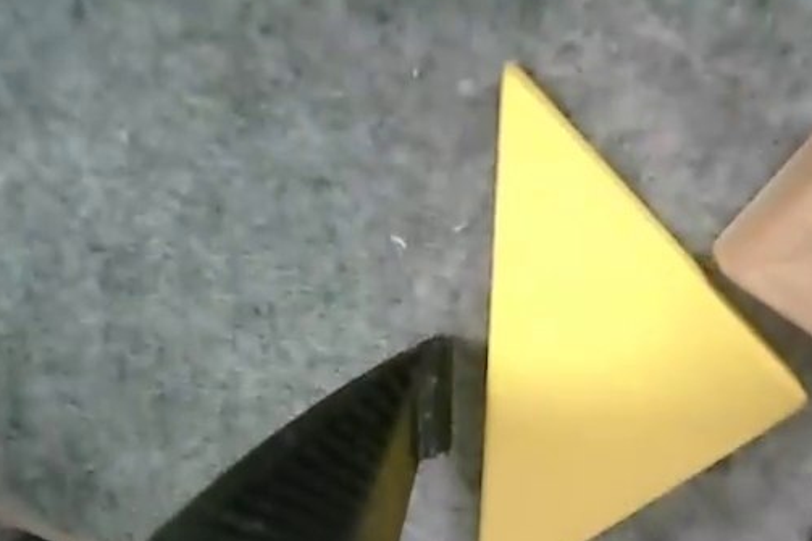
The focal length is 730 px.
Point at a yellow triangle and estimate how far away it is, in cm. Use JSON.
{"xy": [611, 336], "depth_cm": 13.0}
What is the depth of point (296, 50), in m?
0.113
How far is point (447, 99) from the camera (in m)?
0.116
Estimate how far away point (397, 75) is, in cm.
11.4
